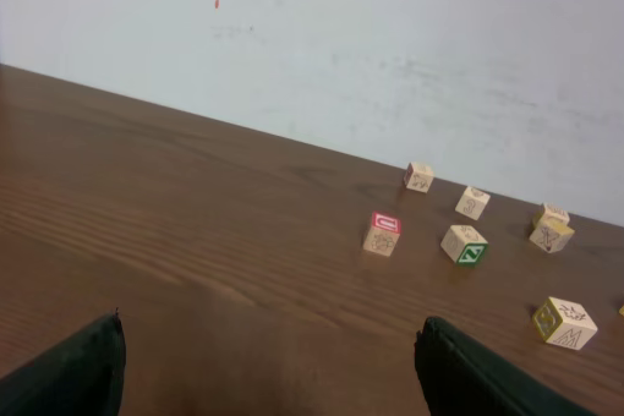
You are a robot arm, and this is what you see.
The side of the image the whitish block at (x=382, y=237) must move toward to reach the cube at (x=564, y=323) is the right.
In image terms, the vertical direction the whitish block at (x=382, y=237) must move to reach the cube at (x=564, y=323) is down.
